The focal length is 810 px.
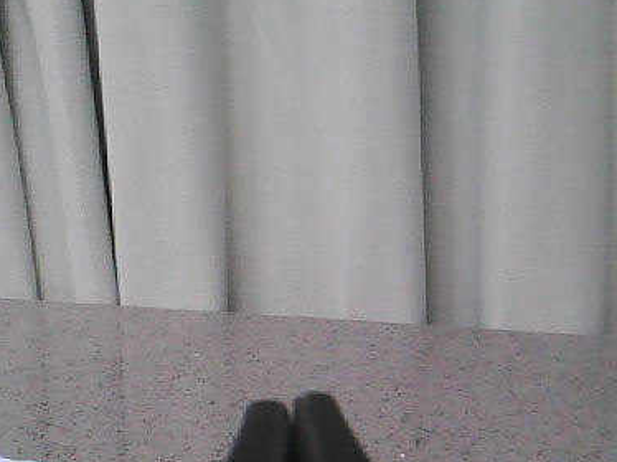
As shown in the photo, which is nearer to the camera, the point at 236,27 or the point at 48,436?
the point at 48,436

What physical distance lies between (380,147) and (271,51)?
12.2cm

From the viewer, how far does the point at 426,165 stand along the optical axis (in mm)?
650

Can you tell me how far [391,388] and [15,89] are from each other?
40.8cm

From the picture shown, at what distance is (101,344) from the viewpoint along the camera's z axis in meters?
0.615

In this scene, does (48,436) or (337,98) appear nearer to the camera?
(48,436)

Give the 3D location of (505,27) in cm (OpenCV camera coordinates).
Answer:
(14.4, -14.9, 59.7)

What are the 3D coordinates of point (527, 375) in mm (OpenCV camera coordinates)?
(150, 99, 560)

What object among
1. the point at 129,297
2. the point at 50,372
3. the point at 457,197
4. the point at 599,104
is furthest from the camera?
the point at 129,297

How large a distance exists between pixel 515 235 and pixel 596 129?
9.7 cm

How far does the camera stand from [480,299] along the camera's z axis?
0.657 metres

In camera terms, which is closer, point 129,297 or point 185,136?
point 185,136

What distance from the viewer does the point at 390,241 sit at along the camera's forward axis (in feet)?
2.102

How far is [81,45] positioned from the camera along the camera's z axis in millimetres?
655

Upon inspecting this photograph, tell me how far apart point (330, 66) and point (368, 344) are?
0.707 ft

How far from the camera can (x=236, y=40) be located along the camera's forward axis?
0.659 metres

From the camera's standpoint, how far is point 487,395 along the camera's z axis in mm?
532

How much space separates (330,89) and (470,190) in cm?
13.7

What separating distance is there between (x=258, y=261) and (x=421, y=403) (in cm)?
23.0

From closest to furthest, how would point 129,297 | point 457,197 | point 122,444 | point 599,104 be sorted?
point 122,444, point 599,104, point 457,197, point 129,297

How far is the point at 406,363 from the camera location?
0.577 meters

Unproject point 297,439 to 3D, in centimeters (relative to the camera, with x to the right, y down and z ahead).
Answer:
(-0.1, 2.5, 9.8)

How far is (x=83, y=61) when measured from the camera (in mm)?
658
